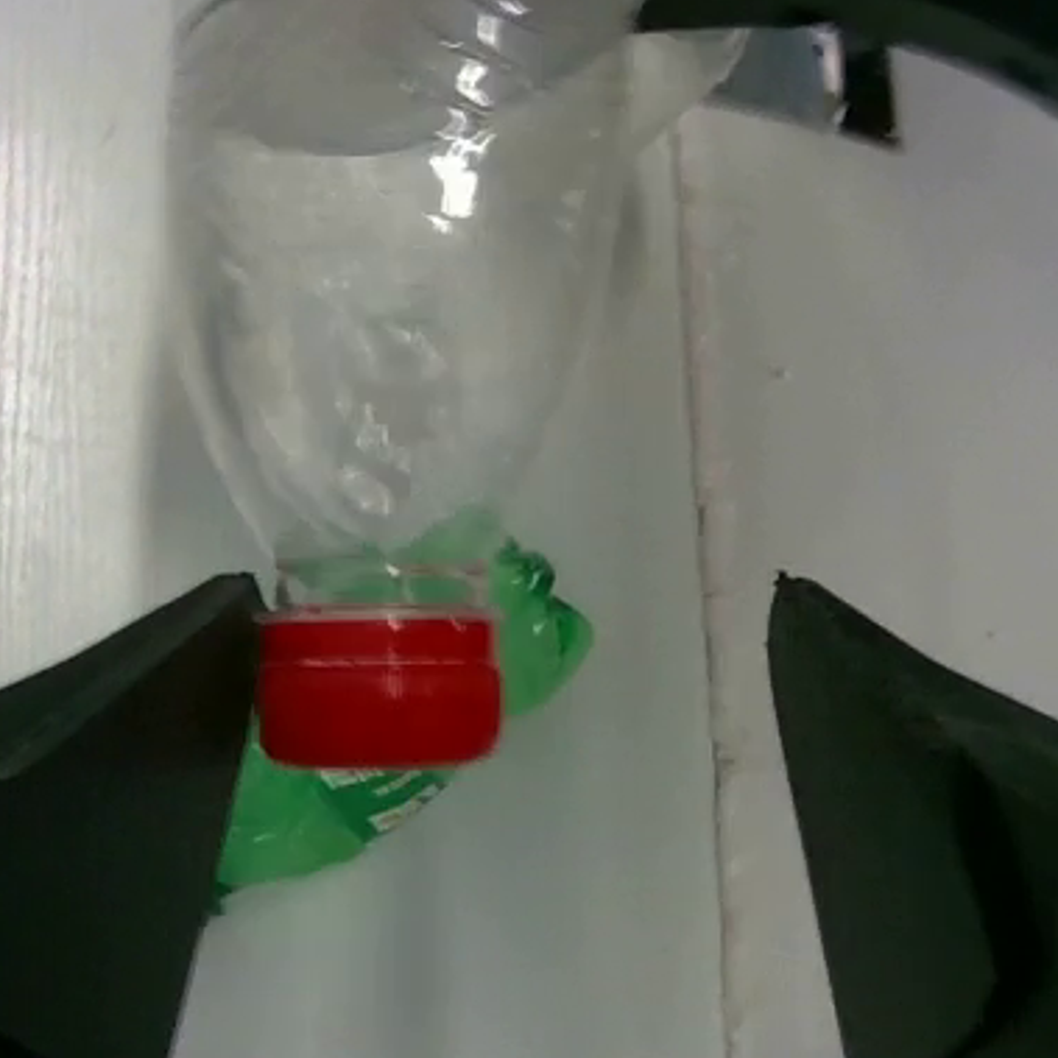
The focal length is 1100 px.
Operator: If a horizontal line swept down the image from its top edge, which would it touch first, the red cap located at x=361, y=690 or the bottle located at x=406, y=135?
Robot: the bottle
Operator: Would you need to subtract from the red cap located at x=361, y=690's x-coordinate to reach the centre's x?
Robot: no
